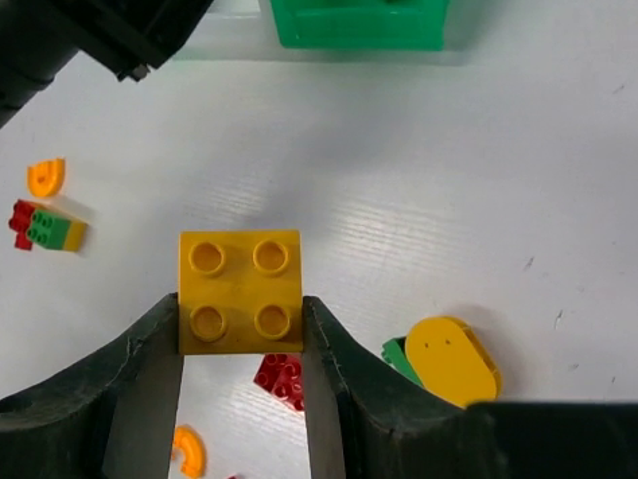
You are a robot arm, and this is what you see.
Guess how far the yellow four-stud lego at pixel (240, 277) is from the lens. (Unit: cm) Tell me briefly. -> From the lens, the yellow four-stud lego at pixel (240, 277) is about 13.5 cm away.
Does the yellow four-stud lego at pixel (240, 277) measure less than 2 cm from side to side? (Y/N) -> N.
